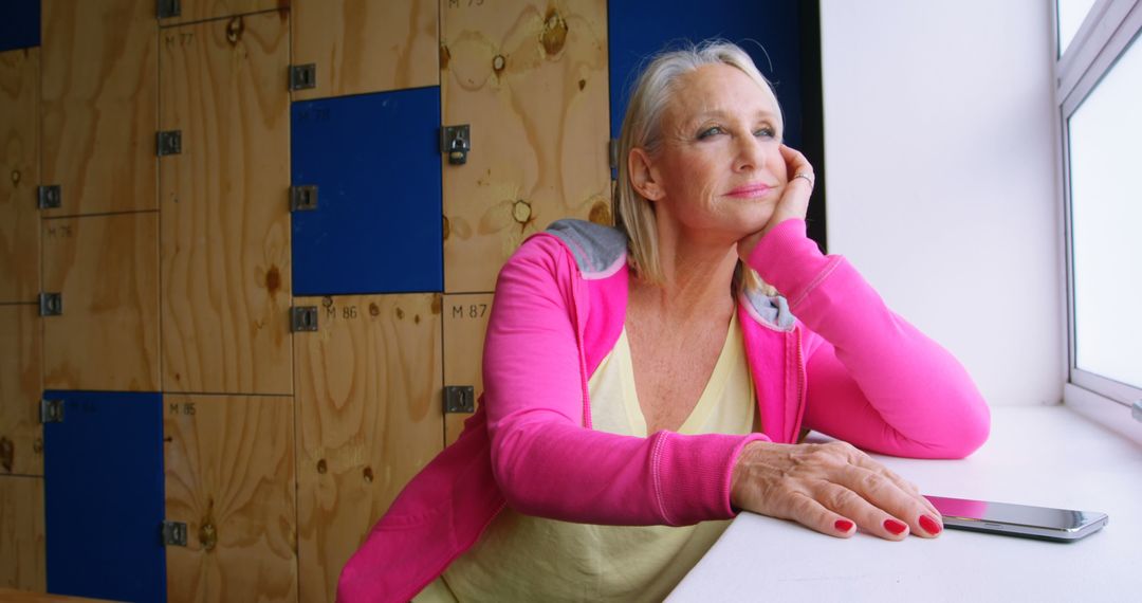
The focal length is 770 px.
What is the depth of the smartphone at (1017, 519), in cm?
62.7
